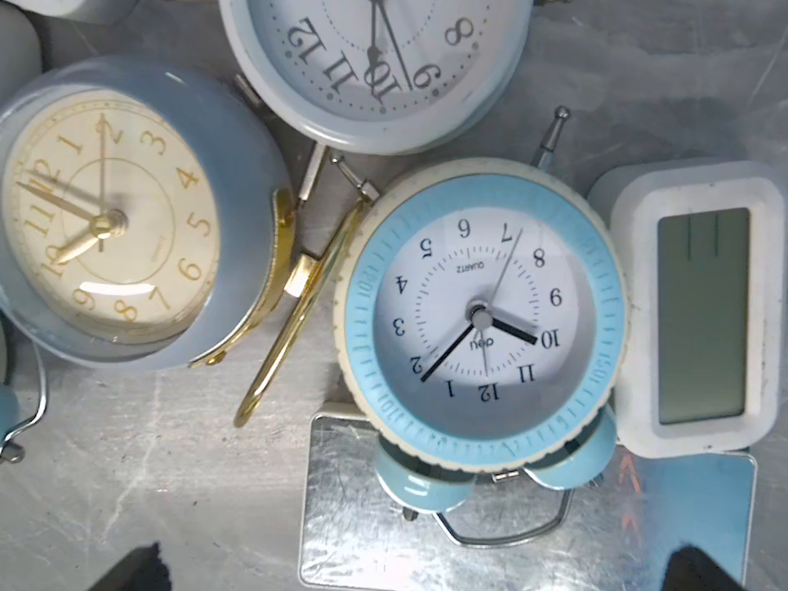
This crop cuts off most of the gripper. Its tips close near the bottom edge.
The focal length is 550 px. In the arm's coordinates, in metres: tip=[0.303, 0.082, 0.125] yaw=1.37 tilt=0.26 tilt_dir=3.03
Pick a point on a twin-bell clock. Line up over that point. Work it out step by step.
Twin-bell clock: pixel (483, 313)
Where the gripper would land: (425, 418)
Offset right in the picture ~ 0.016 m
Offset up in the picture ~ 0.027 m
Picture right, in the arm's axes = (cos(yaw), sin(yaw)) = (cos(1.37), sin(1.37)) = (0.199, 0.980)
Picture up, in the arm's axes = (-sin(yaw), cos(yaw)) = (-0.980, 0.199)
Move = offset right * picture right + offset up * picture up = 0.016 * (0.199, 0.980) + 0.027 * (-0.980, 0.199) = (-0.023, 0.021) m
New position = tip + move = (0.303, 0.082) + (-0.023, 0.021) = (0.280, 0.103) m
Length of the move = sqrt((-0.023)**2 + 0.021**2) = 0.031 m
Lined up already (within 0.02 m)? 0.031 >= 0.02, so no
